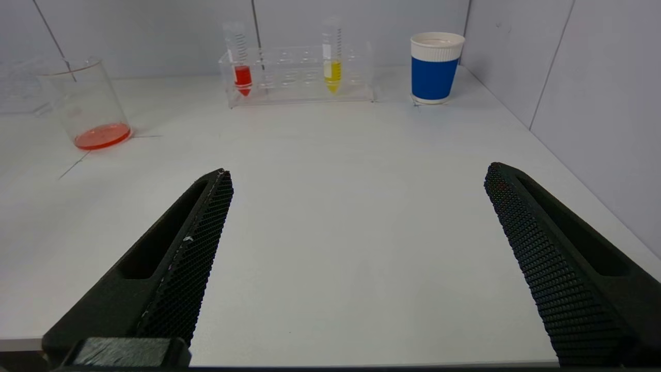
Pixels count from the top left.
What's the grasp width for the blue-and-white cup?
A) 0.06 metres
B) 0.11 metres
-> A
How much distance separates the camera from the blue-and-white cup?
A) 0.13 metres
B) 0.25 metres
C) 0.46 metres
-> C
Roughly how long would you say the blue-and-white cup is?
A) 0.21 metres
B) 0.11 metres
C) 0.06 metres
-> B
